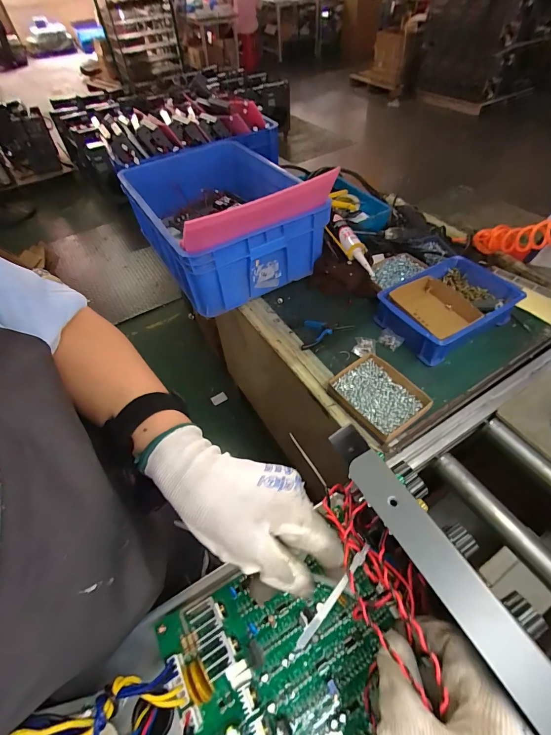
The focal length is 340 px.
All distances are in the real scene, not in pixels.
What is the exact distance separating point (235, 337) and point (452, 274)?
66.3 centimetres

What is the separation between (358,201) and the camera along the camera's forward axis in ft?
3.715

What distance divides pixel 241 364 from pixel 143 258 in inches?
61.19

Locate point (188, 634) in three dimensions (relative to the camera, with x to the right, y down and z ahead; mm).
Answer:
(-67, 204, 259)

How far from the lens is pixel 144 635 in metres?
0.277

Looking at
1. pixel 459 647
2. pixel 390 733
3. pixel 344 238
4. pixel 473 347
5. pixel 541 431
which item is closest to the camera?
pixel 390 733

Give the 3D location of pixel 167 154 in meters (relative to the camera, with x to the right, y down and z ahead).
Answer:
(-0.359, -0.708, 1.126)

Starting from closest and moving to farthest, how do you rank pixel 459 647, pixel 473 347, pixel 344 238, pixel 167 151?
pixel 459 647, pixel 473 347, pixel 344 238, pixel 167 151

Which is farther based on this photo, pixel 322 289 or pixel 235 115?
pixel 235 115

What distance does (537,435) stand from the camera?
0.701m

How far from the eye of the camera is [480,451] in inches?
34.31

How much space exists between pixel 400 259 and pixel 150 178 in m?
0.856

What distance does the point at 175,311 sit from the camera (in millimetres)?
2100

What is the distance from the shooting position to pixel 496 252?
1008 millimetres

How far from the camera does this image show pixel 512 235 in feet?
3.074

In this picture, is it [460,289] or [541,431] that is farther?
[460,289]

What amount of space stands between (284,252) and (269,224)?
0.099 meters

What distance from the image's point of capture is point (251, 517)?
0.713ft

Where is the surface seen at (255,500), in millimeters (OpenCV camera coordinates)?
(-13, 87, 221)

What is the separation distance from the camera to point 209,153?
3.742 feet

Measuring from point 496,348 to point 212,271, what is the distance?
0.703 m

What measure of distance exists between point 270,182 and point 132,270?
61.37 inches

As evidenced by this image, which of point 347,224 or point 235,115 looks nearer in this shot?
point 347,224
